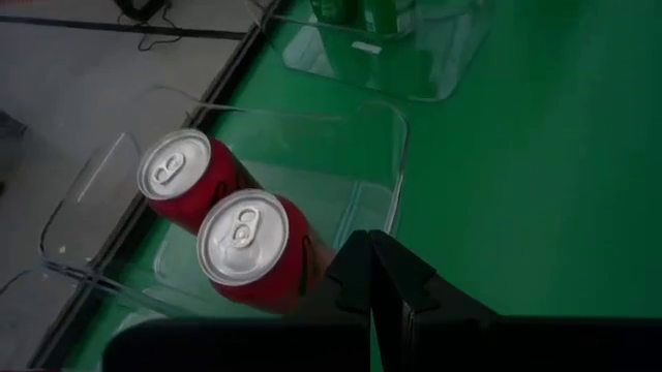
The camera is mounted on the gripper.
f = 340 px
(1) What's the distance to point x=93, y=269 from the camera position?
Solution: About 344 millimetres
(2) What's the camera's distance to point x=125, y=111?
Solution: About 1878 millimetres
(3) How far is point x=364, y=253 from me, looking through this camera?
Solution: About 86 millimetres
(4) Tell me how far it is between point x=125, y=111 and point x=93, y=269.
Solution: About 1868 millimetres
